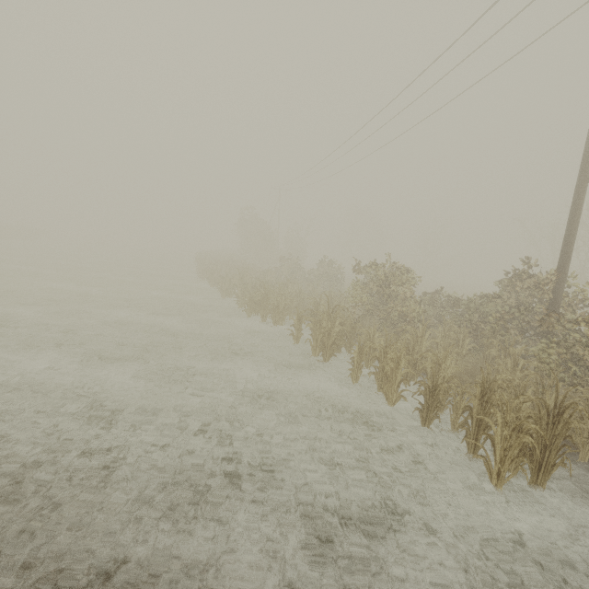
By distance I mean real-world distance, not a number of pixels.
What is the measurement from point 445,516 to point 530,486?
1.95m

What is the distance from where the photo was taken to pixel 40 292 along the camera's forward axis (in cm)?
1475

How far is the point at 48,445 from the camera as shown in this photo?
187 inches

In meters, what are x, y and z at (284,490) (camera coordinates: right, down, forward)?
(-0.15, 2.97, 4.45)

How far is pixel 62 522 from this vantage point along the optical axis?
3.57 meters

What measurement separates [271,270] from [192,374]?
1522 centimetres

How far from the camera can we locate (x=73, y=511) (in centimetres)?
372

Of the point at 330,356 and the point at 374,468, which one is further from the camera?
the point at 330,356

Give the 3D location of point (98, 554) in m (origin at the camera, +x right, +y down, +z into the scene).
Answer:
(-2.17, 2.88, 3.27)

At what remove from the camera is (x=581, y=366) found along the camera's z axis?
691 centimetres

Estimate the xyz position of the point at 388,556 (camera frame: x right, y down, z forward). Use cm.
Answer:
(117, 326, 367)

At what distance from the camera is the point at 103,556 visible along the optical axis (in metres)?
3.26

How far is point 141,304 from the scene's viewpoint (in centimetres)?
1471

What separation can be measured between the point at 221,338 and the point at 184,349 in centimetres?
170

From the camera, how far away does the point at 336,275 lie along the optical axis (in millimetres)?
21203

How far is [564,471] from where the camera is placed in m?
5.58

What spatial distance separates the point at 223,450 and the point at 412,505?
3154 millimetres

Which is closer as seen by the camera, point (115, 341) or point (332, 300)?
point (115, 341)

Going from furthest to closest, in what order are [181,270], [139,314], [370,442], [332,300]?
[181,270], [332,300], [139,314], [370,442]

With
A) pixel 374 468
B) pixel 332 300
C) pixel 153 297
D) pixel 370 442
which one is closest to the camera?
pixel 374 468

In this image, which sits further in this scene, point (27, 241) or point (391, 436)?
point (27, 241)
